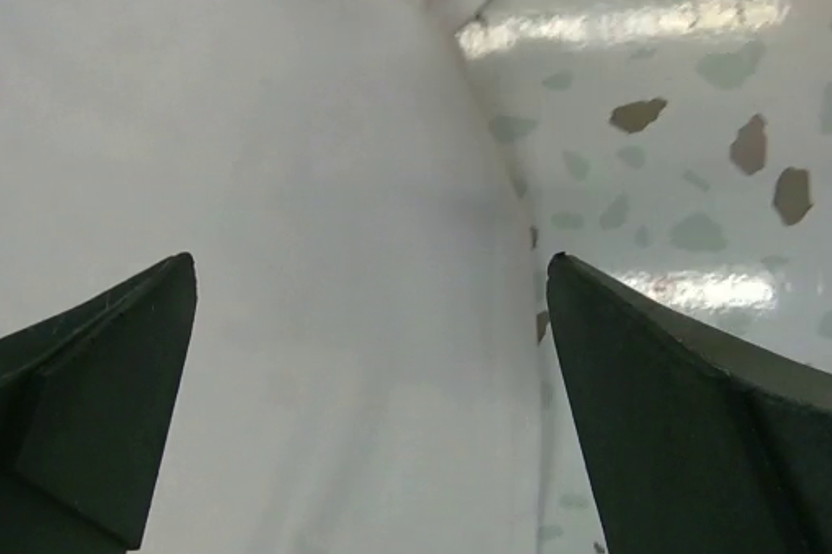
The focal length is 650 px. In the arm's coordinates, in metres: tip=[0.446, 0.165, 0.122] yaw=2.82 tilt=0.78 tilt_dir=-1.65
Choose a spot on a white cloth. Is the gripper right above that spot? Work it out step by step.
White cloth: pixel (205, 62)
Spot straight below the gripper: (438, 207)
Gap right in the picture ≈ -0.096 m
Gap up in the picture ≈ 0.058 m
Picture right, in the arm's axes = (cos(yaw), sin(yaw)) = (cos(2.82), sin(2.82)) = (-0.949, 0.316)
Picture up, in the arm's axes = (-sin(yaw), cos(yaw)) = (-0.316, -0.949)
Move = gap right × picture right + gap up × picture up = -0.096 × (-0.949, 0.316) + 0.058 × (-0.316, -0.949) = (0.073, -0.085) m
New position = tip + move = (0.446, 0.165) + (0.073, -0.085) = (0.519, 0.080) m
Distance to move = √(0.073² + (-0.085)²) = 0.112 m
Lined up (within 0.02 m)? 0.112 ≥ 0.02, so no
